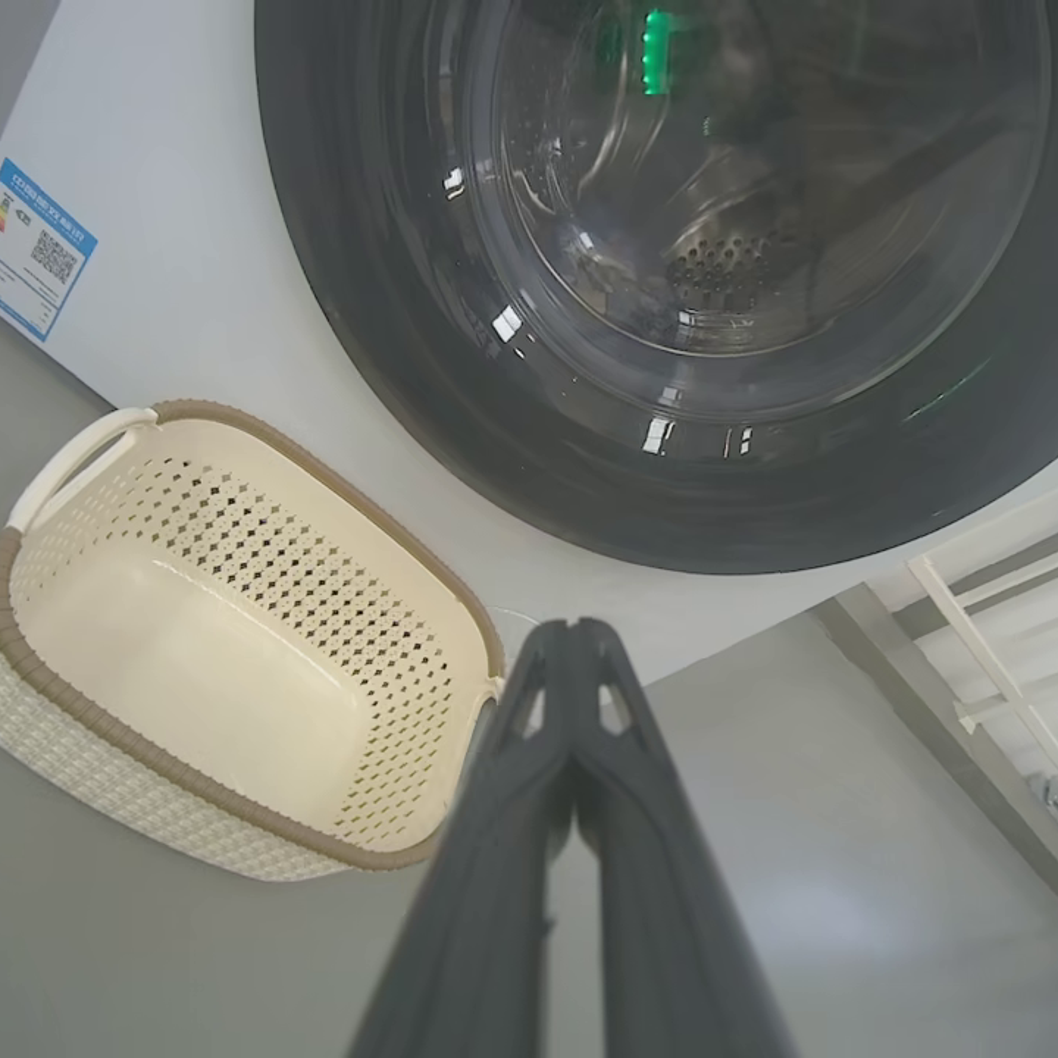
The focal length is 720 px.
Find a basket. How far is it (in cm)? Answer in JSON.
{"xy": [235, 673], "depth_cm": 52.0}
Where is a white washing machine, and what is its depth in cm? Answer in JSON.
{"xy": [700, 284], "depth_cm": 44.5}
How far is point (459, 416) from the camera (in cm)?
43.5
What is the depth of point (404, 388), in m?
0.429
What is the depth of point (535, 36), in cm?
37.5
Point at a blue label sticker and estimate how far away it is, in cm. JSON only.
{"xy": [27, 252], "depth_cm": 45.3}
